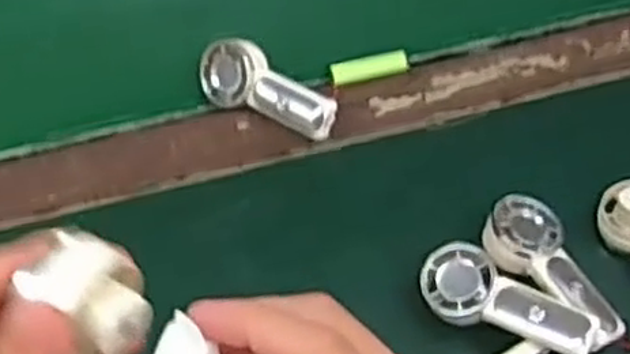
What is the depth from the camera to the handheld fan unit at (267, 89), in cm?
56.4
